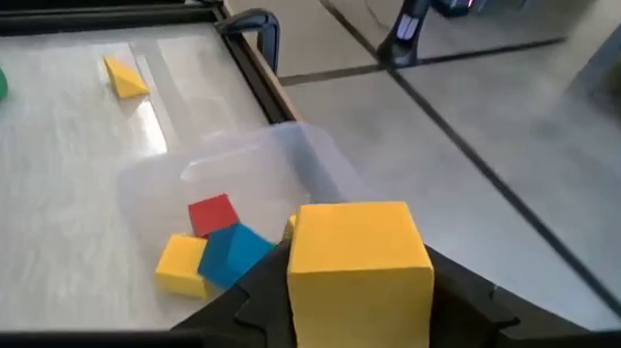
Prompt: If I'm looking into the lens and want the large yellow cube seen at (360, 262) moved next to the yellow wedge, do I move it to my right or left?
Response: right

Prompt: With y measured upward from the image's bottom edge, which of the yellow wedge or the large yellow cube seen at (360, 262) comes first when sorting by y ascending?
Response: the large yellow cube

Prompt: If the large yellow cube seen at (360, 262) and the yellow wedge traded places in a tray, with the yellow wedge moving to where the large yellow cube seen at (360, 262) is, which way in the image would the yellow wedge move, left or right?
Response: right

Prompt: Suppose the image is a map with north at the top. Is the large yellow cube seen at (360, 262) north of the yellow wedge?
Response: no

